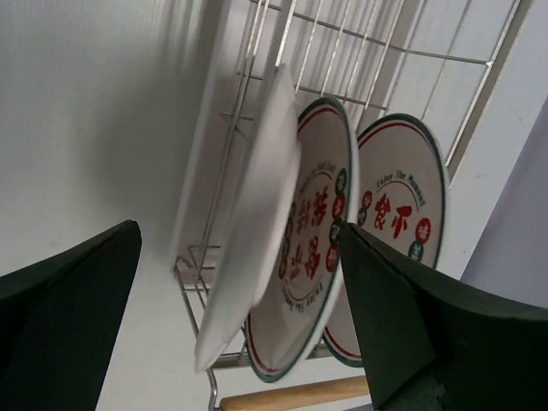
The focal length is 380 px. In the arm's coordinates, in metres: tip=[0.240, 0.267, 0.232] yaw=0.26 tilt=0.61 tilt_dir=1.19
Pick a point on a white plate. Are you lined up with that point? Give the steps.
White plate: at (286, 324)
Spot straight below the gripper: (153, 114)
Error right in the image ~ 0.050 m
Error up in the image ~ -0.111 m
Image right, in the arm's axes = (cos(yaw), sin(yaw)) = (cos(0.26), sin(0.26)) = (0.966, 0.257)
Image up, in the arm's axes = (-sin(yaw), cos(yaw)) = (-0.257, 0.966)
Move = error right * image right + error up * image up = 0.050 * (0.966, 0.257) + (-0.111) * (-0.257, 0.966) = (0.077, -0.094) m
Target = tip + move = (0.240, 0.267) + (0.077, -0.094) = (0.317, 0.173) m
Length of the move = sqrt(0.077**2 + (-0.094)**2) = 0.122 m
Lined up (within 0.02 m)? 0.122 >= 0.02, so no
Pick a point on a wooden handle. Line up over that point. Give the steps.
Wooden handle: at (296, 397)
Spot straight below the gripper: (153, 114)
Error right in the image ~ 0.060 m
Error up in the image ~ -0.180 m
Image right, in the arm's axes = (cos(yaw), sin(yaw)) = (cos(0.26), sin(0.26)) = (0.966, 0.257)
Image up, in the arm's axes = (-sin(yaw), cos(yaw)) = (-0.257, 0.966)
Move = error right * image right + error up * image up = 0.060 * (0.966, 0.257) + (-0.180) * (-0.257, 0.966) = (0.104, -0.158) m
Target = tip + move = (0.240, 0.267) + (0.104, -0.158) = (0.344, 0.109) m
Length of the move = sqrt(0.104**2 + (-0.158)**2) = 0.189 m
Lined up to begin with (within 0.02 m)? 0.189 >= 0.02, so no
